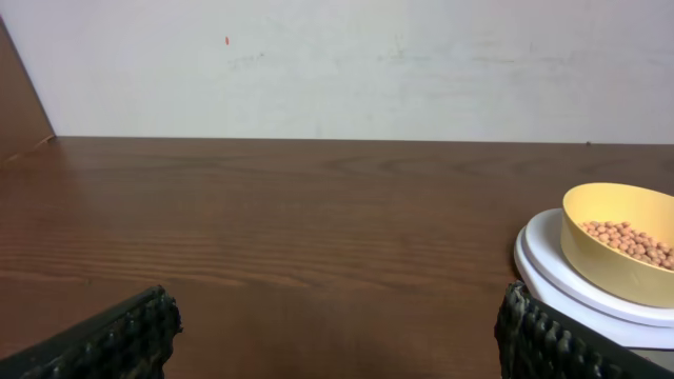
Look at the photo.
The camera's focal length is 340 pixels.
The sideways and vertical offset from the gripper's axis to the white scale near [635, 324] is 0.222 meters to the right and 0.131 meters down.
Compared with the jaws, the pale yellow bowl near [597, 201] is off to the right.
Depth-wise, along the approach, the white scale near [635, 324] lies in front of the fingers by 0.114 meters.
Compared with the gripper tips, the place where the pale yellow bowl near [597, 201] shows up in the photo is higher.
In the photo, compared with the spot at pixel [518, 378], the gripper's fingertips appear higher.
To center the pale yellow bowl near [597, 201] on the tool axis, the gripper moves 0.240 meters to the right and 0.077 meters down.
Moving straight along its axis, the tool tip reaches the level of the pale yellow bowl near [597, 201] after 0.209 meters.
